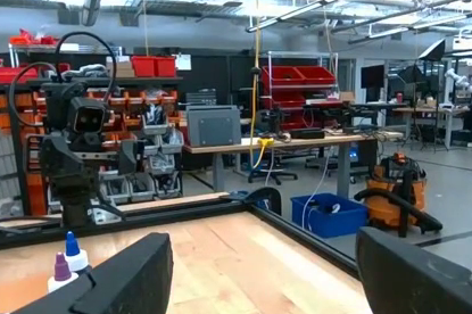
the bottle located at <75, 255> offset above or below gripper aim (wrist camera) (cm; positive means up): -16.1
lateral correction for the bottle located at <75, 255>: left
